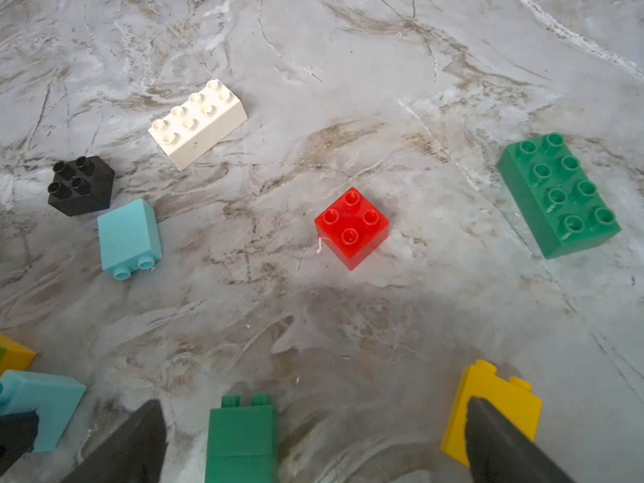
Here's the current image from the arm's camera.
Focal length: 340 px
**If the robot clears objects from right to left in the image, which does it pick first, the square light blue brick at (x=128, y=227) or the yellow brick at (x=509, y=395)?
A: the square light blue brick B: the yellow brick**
B

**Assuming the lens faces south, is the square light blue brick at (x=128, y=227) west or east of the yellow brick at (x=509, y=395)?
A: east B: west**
A

